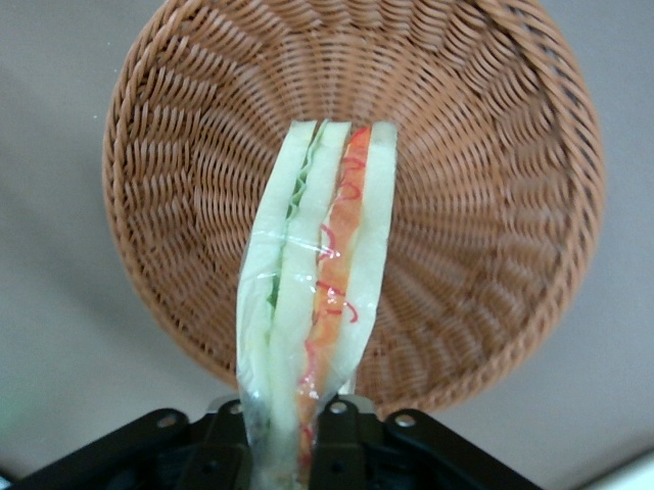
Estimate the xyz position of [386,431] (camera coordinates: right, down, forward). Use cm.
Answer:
(1.6, 5.0, 10.9)

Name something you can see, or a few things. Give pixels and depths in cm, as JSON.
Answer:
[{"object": "sandwich", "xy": [313, 306], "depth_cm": 12.9}]

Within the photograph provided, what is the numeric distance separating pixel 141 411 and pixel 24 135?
266mm

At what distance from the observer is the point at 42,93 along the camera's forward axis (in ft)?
0.97

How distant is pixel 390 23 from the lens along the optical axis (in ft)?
0.75

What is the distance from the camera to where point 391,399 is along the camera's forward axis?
26.8cm

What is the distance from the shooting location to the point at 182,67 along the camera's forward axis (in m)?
0.23

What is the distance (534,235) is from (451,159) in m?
0.07

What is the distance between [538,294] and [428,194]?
89 millimetres

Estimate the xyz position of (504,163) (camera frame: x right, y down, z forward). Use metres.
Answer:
(0.109, -0.054, 0.246)

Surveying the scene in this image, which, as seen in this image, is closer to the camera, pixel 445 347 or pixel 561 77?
pixel 561 77

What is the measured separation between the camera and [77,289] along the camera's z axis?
1.148 ft

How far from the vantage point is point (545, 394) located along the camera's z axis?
1.011 ft

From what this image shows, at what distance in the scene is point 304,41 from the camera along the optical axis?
243 mm

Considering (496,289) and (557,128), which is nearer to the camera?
(557,128)

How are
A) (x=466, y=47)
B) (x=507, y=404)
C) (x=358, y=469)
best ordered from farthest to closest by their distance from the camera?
(x=507, y=404) → (x=466, y=47) → (x=358, y=469)

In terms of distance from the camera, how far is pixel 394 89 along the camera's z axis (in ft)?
0.80

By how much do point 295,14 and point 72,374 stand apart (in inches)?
14.96
